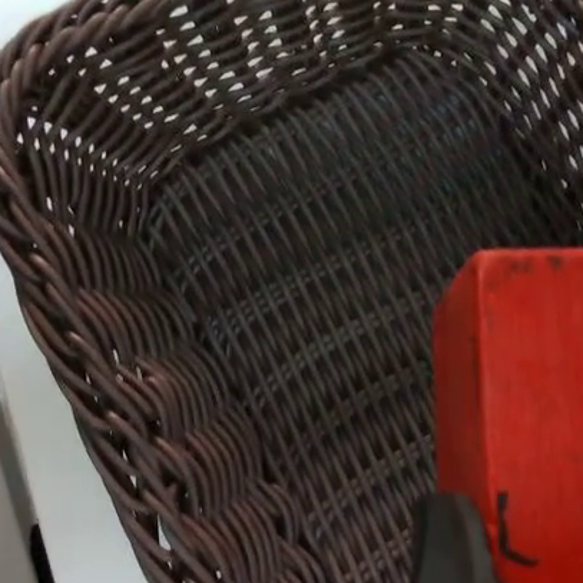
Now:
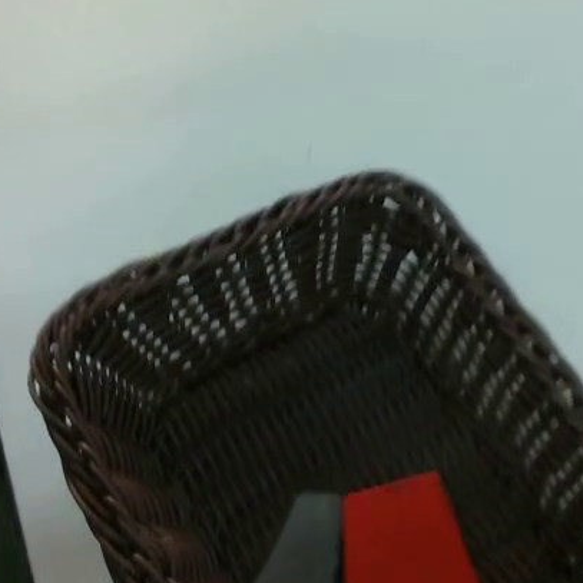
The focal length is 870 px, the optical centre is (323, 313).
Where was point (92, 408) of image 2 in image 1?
[54, 196]
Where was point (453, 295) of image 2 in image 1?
[570, 47]
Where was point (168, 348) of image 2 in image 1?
[162, 107]
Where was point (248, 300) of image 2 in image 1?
[275, 40]
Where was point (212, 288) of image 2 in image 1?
[223, 24]
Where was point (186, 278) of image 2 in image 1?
[184, 10]
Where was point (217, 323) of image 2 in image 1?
[230, 72]
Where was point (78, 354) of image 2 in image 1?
[31, 120]
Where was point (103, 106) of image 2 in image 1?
out of view
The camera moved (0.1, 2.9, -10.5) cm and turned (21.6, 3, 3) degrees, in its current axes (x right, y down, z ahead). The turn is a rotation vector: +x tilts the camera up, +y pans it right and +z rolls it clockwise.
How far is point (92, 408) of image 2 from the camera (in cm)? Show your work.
In image 1: (54, 196)
Lens distortion: small
Corrected for the turn = (54, 196) rotated by (-21.6, -3, -3) degrees = (-2, 546)
Shift in y = 546 - 408 = 138 px
Pixels from centre = 546 - 313 = 233 px
Depth = (focal length * move down - pixels from centre * move ahead) / shift = (870 * 2.9 - 233 * (-10.5)) / 138 = (2523 - (-2446.5)) / 138 = 4969.5 / 138 = 36.0 cm
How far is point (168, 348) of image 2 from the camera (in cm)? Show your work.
In image 1: (162, 107)
Lens distortion: small
Corrected for the turn = (162, 107) rotated by (-21.6, -3, -3) degrees = (115, 449)
Shift in y = 449 - 348 = 101 px
Pixels from centre = 449 - 313 = 136 px
Depth = (focal length * move down - pixels from centre * move ahead) / shift = (870 * 2.9 - 136 * (-10.5)) / 101 = (2523 - (-1428)) / 101 = 3951 / 101 = 39.1 cm
